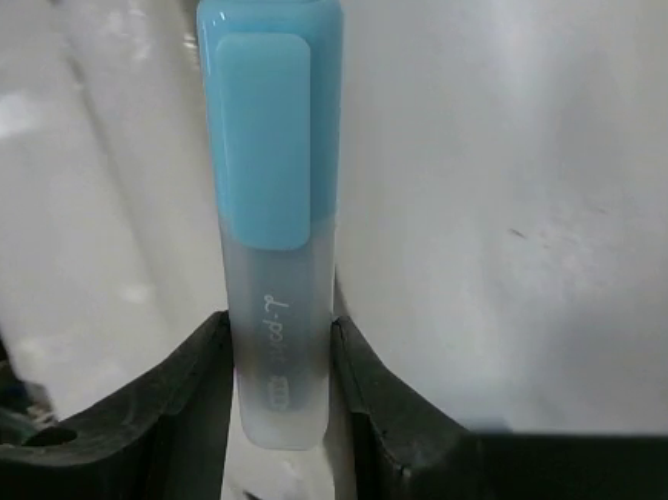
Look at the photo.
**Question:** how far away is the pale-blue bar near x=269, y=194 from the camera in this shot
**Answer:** The pale-blue bar near x=269, y=194 sits about 105 mm away.

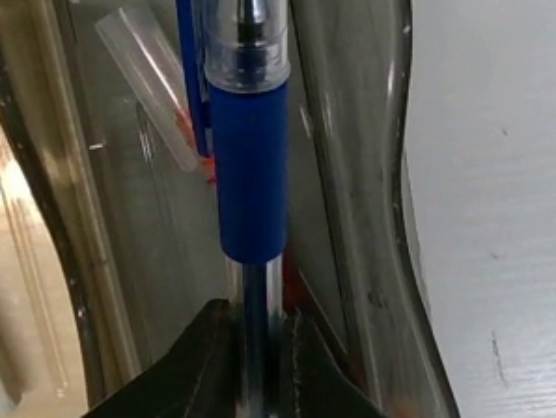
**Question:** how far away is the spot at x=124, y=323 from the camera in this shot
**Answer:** The spot at x=124, y=323 sits about 211 mm away.

